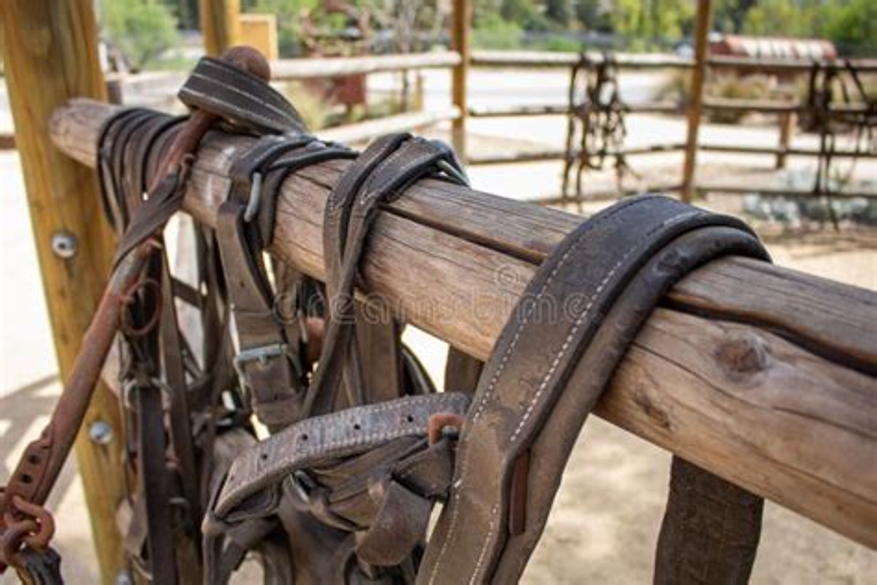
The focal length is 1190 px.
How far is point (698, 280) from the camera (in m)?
0.702
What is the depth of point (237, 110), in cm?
103.4
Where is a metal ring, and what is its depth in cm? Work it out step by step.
Location: (132, 300)
Edge pixels: (130, 336), (150, 278)
Size in the image = sqrt((150 - 130)^2 + (336 - 278)^2) = 61 px
Actual size: about 6.0 cm
Distance = focal length * actual size / size in the image = 1190 * 6.0 / 61 = 117.0 cm
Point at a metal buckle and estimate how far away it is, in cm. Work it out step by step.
Location: (263, 358)
Edge pixels: (235, 363), (295, 356)
Size in the image = sqrt((295 - 235)^2 + (363 - 356)^2) = 60 px
Actual size: about 4.8 cm
Distance = focal length * actual size / size in the image = 1190 * 4.8 / 60 = 95.2 cm
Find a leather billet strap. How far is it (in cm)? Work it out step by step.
Location: (250, 273)
Edge pixels: (269, 136), (269, 428)
Size in the image = 428 - 136 = 292 px
Actual size: about 23.7 cm
Distance = focal length * actual size / size in the image = 1190 * 23.7 / 292 = 96.6 cm
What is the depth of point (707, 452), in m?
0.685
